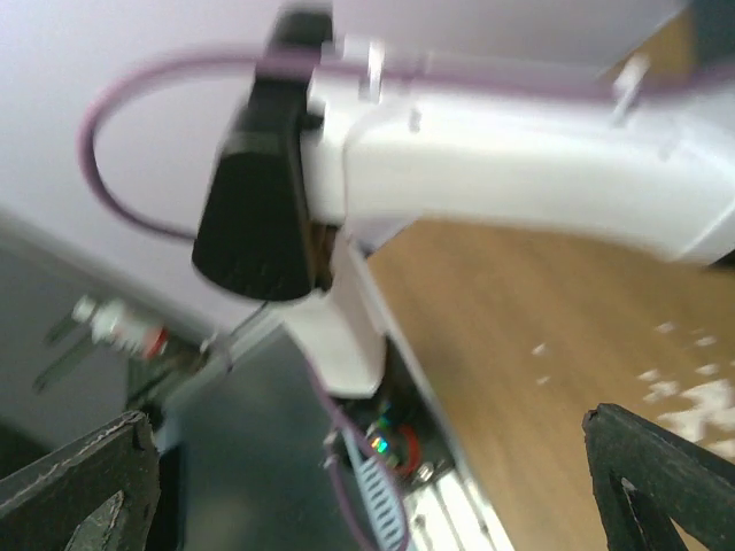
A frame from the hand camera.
### How far into the scene is pixel [551, 448], counting from the camera? Give it in centimetres.
44.1 cm.

### How far into the scene is pixel [432, 335], counting from the camera? Give it in centimetres.
58.6 cm.

### How far into the scene is pixel [280, 175], counting from the camera? Give it in centimetres.
16.9 cm.

